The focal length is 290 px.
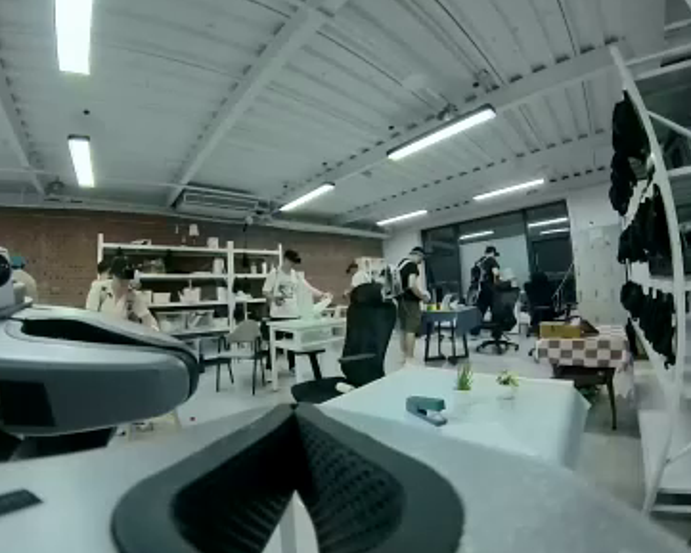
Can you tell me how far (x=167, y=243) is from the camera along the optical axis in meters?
4.361

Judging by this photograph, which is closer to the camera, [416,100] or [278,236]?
[416,100]

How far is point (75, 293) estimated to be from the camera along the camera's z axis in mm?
3349

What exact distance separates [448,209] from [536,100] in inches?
122.51

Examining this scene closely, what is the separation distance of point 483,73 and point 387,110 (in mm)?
1026

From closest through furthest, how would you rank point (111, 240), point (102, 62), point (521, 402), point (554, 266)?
point (521, 402)
point (102, 62)
point (111, 240)
point (554, 266)

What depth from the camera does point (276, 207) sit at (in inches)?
198.02

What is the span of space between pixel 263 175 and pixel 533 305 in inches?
176.90

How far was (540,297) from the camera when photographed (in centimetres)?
393.1

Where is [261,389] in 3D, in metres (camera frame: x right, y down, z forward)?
(-0.963, 1.353, 3.179)

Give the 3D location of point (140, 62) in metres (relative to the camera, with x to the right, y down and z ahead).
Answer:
(-1.549, -1.713, 1.559)

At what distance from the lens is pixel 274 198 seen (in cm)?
511.5

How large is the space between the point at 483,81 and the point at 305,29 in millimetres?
1864

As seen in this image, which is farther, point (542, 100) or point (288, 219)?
point (288, 219)

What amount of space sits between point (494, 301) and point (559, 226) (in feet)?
6.795

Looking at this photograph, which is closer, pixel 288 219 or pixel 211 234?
pixel 211 234

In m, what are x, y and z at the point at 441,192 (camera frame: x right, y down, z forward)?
(1.874, -1.599, 5.411)

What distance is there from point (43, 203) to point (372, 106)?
510.3 centimetres

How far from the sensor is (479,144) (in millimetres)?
3687

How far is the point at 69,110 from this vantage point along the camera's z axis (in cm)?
174.4

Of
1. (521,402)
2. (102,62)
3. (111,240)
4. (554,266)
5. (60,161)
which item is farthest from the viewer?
(554,266)

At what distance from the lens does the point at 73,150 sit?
6.222ft

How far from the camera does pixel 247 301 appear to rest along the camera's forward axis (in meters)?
4.763
